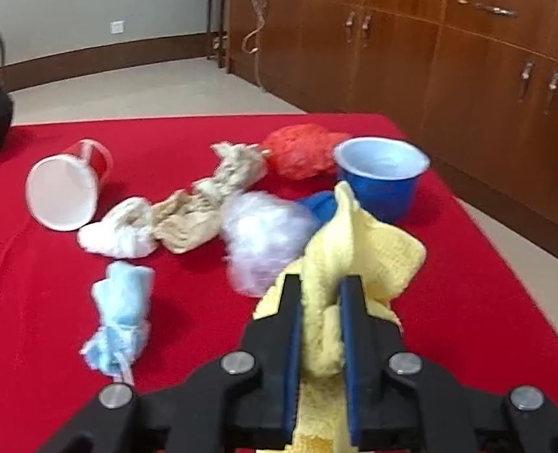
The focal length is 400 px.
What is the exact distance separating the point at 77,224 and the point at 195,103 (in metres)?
1.739

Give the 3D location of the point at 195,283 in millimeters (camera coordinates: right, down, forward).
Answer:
(-64, 44, 297)

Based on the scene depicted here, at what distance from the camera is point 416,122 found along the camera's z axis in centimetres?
134.2

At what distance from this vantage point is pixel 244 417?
2.70 inches

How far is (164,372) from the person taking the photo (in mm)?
232

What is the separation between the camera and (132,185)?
413mm

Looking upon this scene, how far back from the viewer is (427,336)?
253 millimetres

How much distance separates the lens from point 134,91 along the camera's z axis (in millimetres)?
2131

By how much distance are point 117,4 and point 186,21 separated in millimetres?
553

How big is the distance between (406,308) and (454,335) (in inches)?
1.61

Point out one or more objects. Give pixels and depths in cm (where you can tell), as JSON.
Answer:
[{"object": "red bag", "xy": [299, 149], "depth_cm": 39.3}, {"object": "yellow knitted cloth", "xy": [362, 256], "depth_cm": 13.2}, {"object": "wooden sideboard", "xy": [495, 67], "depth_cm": 99.7}, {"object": "tipped red paper cup", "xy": [69, 185], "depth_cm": 33.0}, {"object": "blue bowl", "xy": [381, 176]}, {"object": "clear plastic wad", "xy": [264, 231]}]

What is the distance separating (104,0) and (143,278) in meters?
2.721

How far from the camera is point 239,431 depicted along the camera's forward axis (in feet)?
0.218

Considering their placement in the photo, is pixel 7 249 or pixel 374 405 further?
pixel 7 249

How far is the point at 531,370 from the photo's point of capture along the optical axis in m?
0.219

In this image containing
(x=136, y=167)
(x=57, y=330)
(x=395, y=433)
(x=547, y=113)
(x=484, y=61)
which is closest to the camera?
(x=395, y=433)

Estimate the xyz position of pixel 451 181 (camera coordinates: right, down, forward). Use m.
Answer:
(0.601, -0.151, 1.295)

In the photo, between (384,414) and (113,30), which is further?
(113,30)
